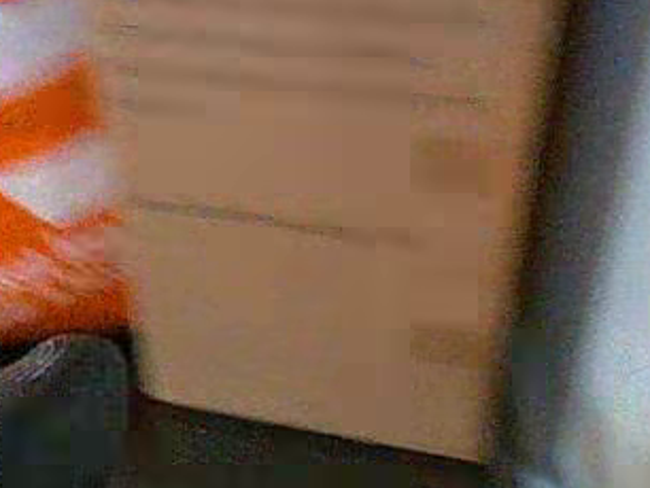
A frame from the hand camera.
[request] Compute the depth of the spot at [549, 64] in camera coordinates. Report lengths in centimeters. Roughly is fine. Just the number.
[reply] 29
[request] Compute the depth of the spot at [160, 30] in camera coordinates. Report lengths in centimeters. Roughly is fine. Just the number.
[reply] 32
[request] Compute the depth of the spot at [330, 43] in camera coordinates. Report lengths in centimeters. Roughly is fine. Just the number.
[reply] 30
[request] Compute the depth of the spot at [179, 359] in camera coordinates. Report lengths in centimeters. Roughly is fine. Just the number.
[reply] 42
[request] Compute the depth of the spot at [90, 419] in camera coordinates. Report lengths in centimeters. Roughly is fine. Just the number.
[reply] 9
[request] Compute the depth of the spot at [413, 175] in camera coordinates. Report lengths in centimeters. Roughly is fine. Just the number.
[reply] 32
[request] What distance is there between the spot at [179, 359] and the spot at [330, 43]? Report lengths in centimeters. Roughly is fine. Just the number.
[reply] 19
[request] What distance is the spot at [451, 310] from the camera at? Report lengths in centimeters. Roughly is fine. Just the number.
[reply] 35
